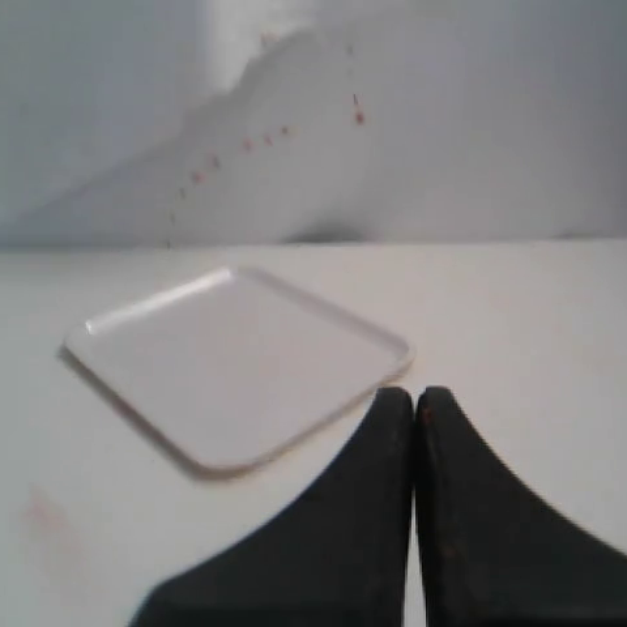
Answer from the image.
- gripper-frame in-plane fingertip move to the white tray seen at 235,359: 14 cm to the left, 17 cm down
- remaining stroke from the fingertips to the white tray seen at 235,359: 39 cm
